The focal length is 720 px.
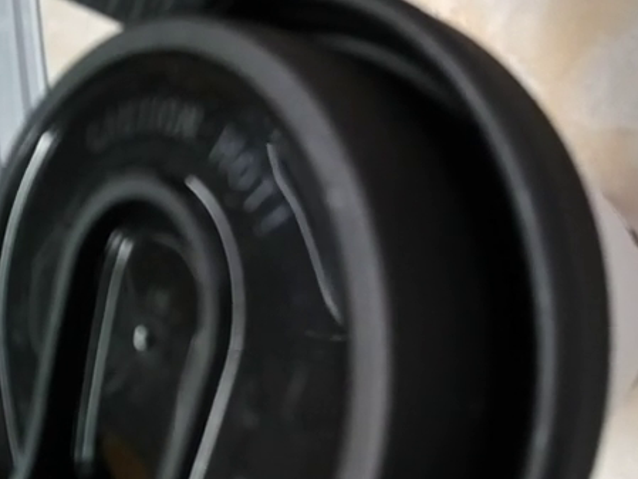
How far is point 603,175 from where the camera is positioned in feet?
0.540

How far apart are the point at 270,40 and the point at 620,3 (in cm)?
12.8

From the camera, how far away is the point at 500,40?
18.1 cm

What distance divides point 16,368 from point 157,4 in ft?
0.170

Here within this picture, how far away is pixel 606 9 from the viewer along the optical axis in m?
0.165

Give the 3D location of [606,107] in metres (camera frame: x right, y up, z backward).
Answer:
(0.069, 0.032, -0.165)

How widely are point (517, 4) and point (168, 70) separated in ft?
0.426

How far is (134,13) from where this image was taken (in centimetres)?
8.7

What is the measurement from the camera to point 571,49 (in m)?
0.170

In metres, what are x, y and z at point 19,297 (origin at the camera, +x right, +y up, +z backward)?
(-0.041, -0.008, -0.095)

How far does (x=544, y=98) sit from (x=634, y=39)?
26 millimetres

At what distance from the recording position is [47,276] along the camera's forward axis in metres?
0.094

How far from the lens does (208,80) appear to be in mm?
73

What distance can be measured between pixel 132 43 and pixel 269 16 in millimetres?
16

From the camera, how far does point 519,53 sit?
17.8cm

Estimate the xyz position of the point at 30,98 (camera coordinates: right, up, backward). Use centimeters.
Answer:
(-13.0, 6.2, -31.0)

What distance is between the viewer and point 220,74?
7.2 cm
